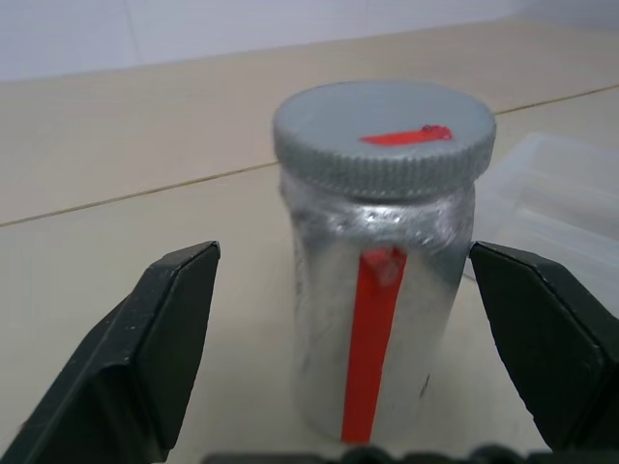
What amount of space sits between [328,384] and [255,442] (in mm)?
38

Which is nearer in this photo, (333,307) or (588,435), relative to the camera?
(588,435)

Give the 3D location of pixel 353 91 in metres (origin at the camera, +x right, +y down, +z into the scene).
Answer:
(0.011, -0.037, 0.100)

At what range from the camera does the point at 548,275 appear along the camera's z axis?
0.073m

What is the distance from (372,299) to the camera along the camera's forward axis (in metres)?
0.087

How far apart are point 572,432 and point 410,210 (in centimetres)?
4.8

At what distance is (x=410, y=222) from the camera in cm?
7.7

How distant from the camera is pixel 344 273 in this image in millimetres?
84

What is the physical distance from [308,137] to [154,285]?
0.134 ft

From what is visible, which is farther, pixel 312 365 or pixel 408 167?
pixel 312 365

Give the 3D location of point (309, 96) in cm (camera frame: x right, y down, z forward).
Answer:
(-0.1, -3.5, 9.7)

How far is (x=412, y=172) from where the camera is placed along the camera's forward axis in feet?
0.230

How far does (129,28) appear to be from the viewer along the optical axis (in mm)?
542

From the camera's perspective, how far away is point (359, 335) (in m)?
0.095

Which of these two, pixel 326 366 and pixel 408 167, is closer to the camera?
pixel 408 167

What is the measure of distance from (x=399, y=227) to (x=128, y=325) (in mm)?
53

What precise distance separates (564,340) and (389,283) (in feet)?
0.110

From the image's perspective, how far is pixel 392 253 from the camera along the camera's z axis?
7.9 cm

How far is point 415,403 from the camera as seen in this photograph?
0.410 feet

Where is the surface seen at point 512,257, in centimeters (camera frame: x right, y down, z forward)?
(4.4, 0.5, 8.2)
